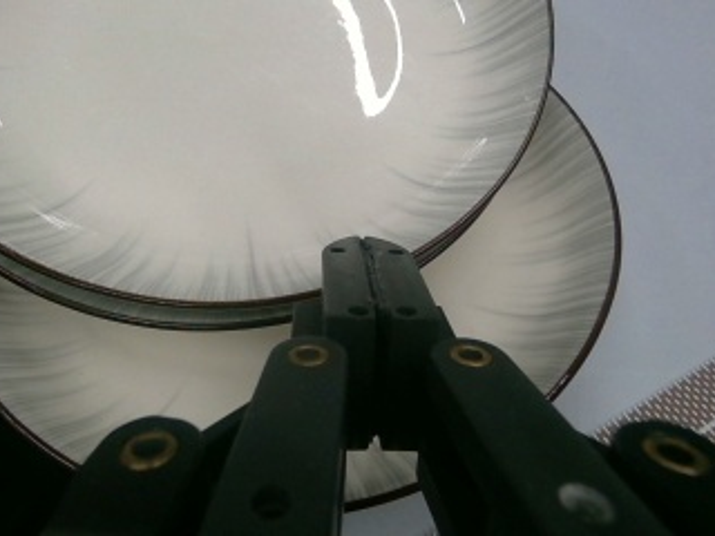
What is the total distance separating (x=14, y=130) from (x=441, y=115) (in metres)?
0.141

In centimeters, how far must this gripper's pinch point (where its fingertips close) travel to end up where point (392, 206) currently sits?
5.8

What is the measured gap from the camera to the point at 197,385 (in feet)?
0.393

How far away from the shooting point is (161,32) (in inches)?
6.72

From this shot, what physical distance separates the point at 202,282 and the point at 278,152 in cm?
5.8

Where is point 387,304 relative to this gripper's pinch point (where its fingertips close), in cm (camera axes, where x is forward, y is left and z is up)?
(-3.0, -0.4, 0.2)

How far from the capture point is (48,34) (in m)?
0.158

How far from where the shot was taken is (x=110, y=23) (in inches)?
6.52

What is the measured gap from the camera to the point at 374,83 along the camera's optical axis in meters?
0.181

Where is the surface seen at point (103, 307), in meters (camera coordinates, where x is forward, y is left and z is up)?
(0.107, 0.058, -0.009)

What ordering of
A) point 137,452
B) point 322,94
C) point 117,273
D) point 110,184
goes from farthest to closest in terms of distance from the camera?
point 322,94
point 110,184
point 117,273
point 137,452

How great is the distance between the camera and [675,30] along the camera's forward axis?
0.804 ft

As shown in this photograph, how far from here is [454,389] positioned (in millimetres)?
65

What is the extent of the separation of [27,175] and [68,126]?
0.95 inches

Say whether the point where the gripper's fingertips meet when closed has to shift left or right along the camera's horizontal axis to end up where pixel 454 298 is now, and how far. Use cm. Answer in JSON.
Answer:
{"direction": "right", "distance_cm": 2.7}

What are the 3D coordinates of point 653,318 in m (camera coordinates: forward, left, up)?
(0.156, -0.091, -0.016)

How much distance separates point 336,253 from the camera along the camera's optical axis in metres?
0.104

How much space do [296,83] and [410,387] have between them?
137 mm

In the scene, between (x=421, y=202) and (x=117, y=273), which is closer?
(x=117, y=273)

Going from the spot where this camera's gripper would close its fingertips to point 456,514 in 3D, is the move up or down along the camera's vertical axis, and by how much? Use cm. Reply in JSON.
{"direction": "down", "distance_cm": 2.4}

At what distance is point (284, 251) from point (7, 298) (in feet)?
0.249

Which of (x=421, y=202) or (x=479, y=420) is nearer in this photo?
(x=479, y=420)

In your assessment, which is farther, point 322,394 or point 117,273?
point 117,273

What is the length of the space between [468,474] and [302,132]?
13.7 centimetres

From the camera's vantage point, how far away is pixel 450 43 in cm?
17.5

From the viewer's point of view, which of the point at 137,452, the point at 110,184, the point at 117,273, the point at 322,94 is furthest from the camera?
the point at 322,94

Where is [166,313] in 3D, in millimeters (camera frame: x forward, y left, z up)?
(108, 44, -10)
